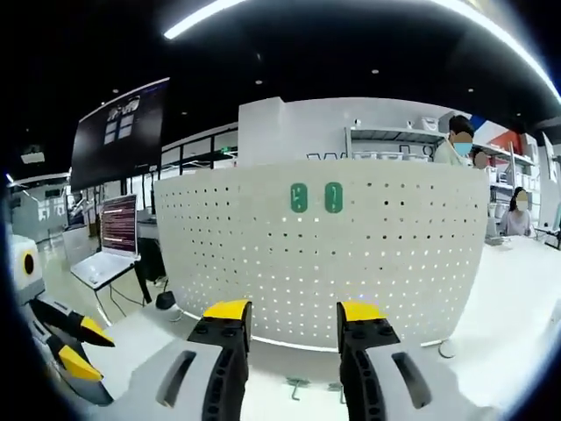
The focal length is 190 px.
<question>how much deeper in the frame is point <295, 268> than point <417, 174>
Report lengths in millimeters.</question>
<answer>72</answer>
<question>Work out which of point <335, 238> and point <429, 103> is closer to the camera.</question>
<answer>point <335, 238></answer>
<question>camera to point <365, 149> distance pls
Report lengths in millimeters.</question>
<answer>2469</answer>
<question>how far away is point <323, 100> from the camera in this shot
Report lengths in millimeters.</question>
<answer>2516</answer>
<question>How far does point <326, 272> lie from the point of view of this shot? Report lengths in millimeters.</question>
<answer>282</answer>
